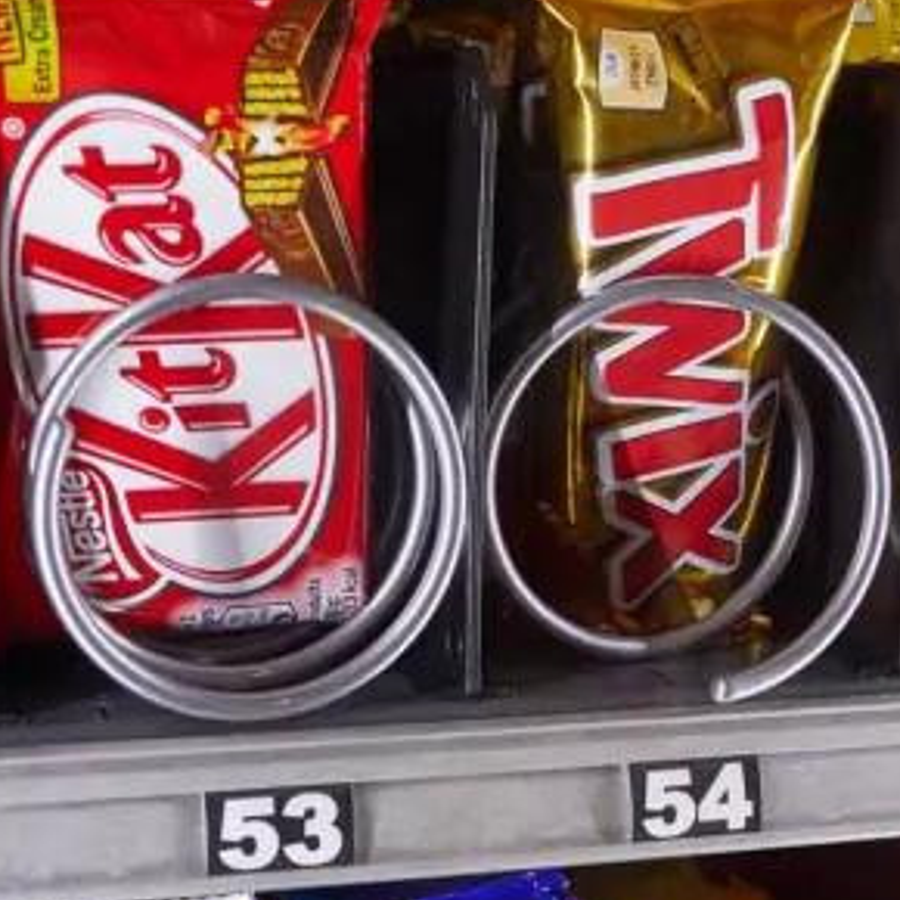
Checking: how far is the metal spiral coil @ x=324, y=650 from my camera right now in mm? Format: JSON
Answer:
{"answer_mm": 465}
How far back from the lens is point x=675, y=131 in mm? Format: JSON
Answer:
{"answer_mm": 491}
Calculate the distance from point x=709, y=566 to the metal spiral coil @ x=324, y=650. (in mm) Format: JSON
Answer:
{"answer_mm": 74}
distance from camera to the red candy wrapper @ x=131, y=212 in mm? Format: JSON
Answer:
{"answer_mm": 465}
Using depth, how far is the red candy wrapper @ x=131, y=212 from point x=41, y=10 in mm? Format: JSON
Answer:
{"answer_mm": 33}
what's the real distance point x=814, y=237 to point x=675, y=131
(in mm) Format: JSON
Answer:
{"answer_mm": 37}
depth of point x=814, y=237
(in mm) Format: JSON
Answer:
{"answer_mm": 516}
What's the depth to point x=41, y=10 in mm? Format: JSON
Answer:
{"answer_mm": 464}
